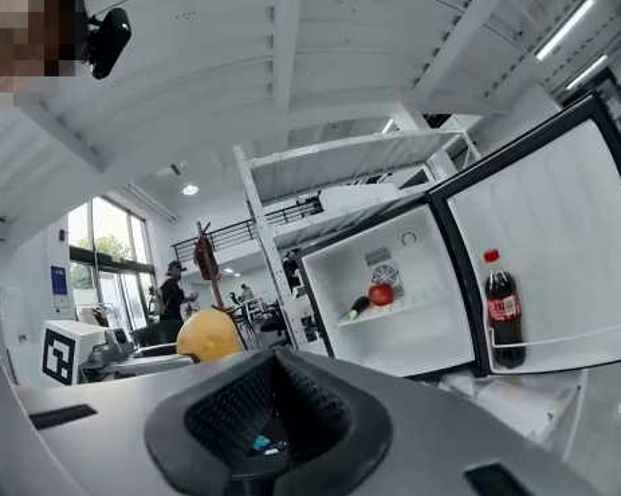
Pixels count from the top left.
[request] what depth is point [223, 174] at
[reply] 506.3 centimeters
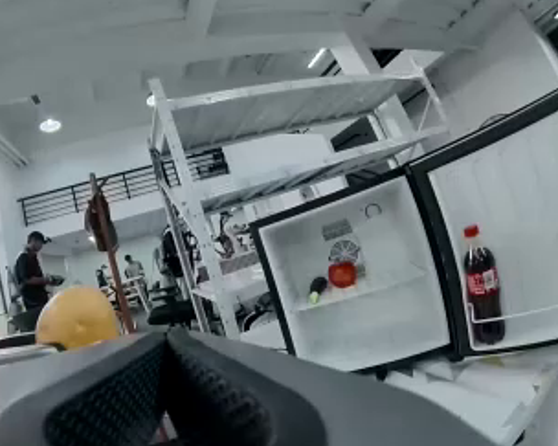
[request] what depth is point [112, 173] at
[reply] 532.2 centimeters
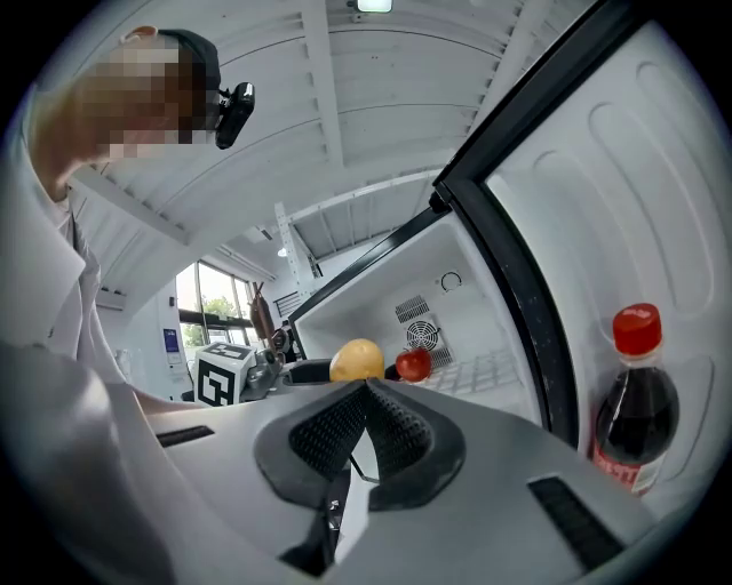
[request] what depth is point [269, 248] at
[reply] 497.2 centimeters
